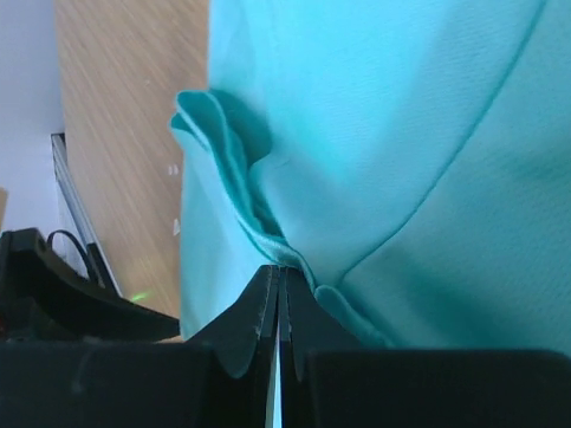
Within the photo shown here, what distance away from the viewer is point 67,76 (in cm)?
50.7

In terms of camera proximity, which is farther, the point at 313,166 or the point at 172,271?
the point at 172,271

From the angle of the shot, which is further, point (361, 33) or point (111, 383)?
point (361, 33)

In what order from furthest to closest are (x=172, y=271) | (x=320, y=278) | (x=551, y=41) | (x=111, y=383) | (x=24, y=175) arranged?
(x=24, y=175) > (x=172, y=271) > (x=320, y=278) > (x=551, y=41) > (x=111, y=383)

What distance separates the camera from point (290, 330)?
0.090 m

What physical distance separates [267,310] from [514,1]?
83 millimetres

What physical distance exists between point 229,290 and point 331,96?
11.8cm

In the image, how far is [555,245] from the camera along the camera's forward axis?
0.097 metres

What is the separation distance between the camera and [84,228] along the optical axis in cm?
62.3

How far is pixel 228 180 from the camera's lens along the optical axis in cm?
17.1

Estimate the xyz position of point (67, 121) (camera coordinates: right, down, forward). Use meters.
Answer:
(-0.267, -0.114, 0.567)

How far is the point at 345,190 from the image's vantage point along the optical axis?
0.467 ft

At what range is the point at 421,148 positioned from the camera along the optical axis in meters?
0.119

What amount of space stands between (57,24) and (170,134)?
307 millimetres

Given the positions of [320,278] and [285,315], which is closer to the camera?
[285,315]

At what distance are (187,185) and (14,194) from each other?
0.632 meters

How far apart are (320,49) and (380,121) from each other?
0.032 meters

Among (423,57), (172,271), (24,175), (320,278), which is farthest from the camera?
(24,175)

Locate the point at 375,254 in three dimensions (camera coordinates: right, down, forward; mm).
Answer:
(26, 12, 133)

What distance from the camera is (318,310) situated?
0.334 ft

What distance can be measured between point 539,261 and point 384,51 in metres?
0.065

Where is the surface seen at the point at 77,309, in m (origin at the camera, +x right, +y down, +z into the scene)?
(-0.123, 0.056, 0.272)

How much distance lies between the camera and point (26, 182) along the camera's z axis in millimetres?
731
